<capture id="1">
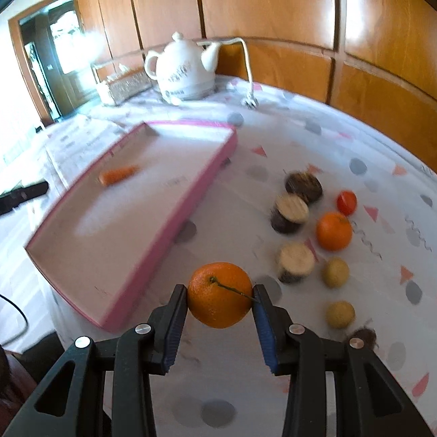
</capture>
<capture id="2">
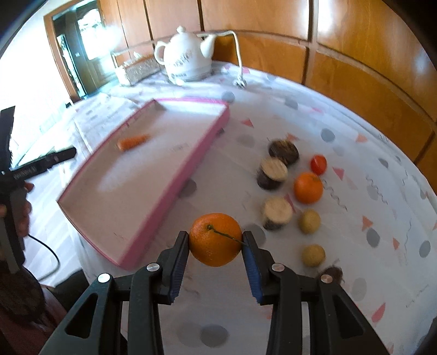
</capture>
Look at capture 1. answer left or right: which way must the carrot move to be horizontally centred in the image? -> right
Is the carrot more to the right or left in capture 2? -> left
